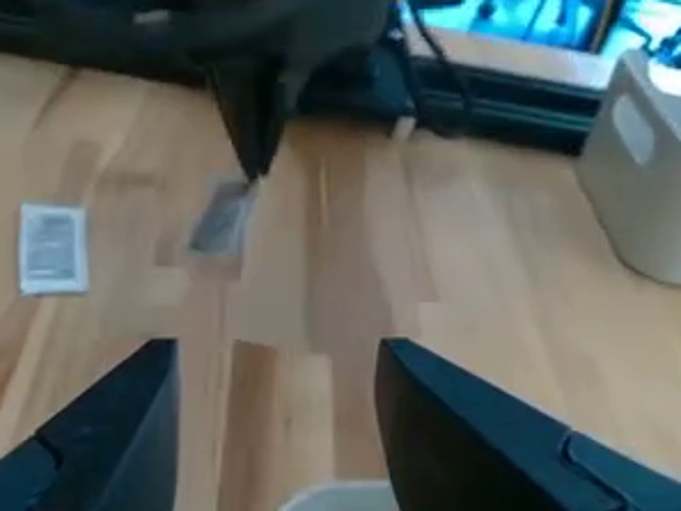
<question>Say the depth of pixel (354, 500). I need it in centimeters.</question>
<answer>20.0</answer>
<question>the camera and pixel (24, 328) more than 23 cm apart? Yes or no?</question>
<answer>yes</answer>
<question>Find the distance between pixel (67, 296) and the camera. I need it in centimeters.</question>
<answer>32.4</answer>
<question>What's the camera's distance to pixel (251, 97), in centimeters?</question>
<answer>32.1</answer>
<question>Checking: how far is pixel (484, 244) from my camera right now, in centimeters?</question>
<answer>43.7</answer>
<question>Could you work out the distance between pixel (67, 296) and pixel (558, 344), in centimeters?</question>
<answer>23.9</answer>
